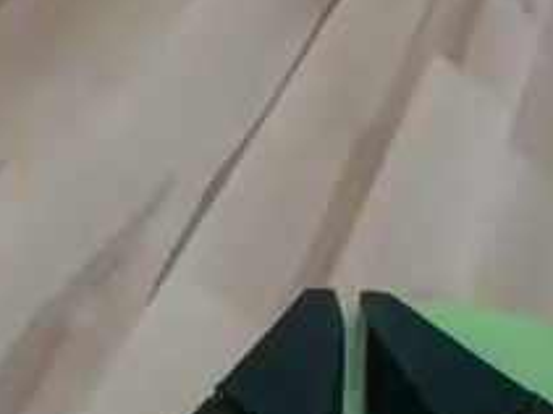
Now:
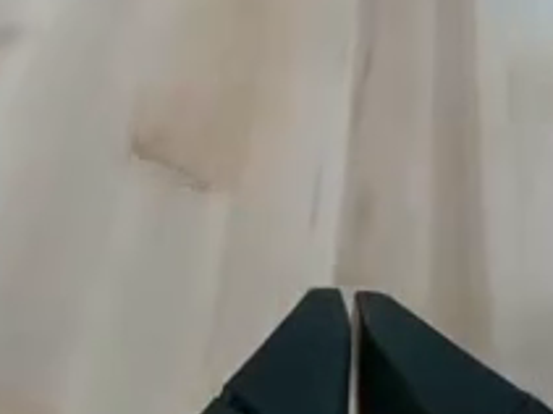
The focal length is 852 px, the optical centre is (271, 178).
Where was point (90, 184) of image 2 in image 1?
out of view
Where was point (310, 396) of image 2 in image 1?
on the gripper
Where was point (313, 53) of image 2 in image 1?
out of view
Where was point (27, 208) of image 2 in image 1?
out of view
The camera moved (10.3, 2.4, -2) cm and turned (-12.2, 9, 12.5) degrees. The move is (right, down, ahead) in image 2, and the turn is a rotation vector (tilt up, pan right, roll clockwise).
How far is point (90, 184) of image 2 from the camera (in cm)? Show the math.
In image 1: out of view, so can't triangulate
Estimated depth ≈ 29.2 cm
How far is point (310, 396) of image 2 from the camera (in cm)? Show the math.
In image 1: it moves with the camera, so can't triangulate
Estimated depth ≈ 7.5 cm
